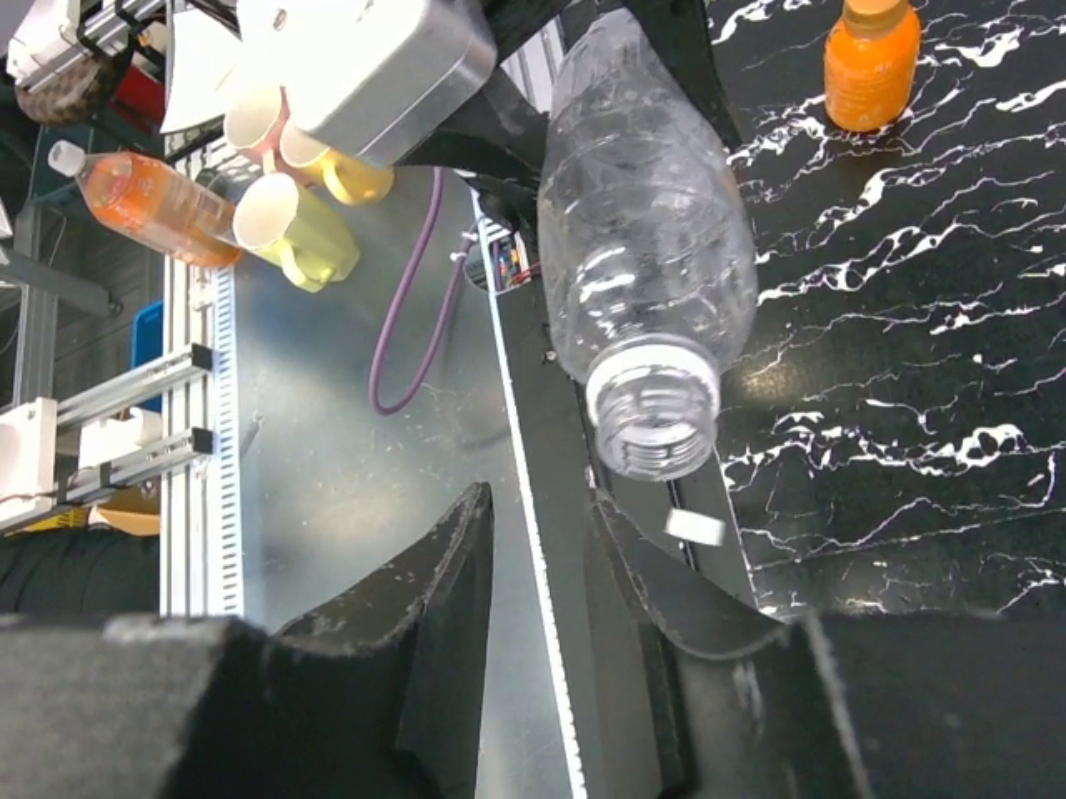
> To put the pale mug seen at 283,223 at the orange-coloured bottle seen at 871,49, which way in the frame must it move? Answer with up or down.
up
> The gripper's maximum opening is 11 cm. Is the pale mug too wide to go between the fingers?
Nope.
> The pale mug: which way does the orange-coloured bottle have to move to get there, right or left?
left
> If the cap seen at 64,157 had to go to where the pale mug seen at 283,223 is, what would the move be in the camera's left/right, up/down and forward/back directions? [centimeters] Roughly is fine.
right: 23 / down: 7 / back: 2
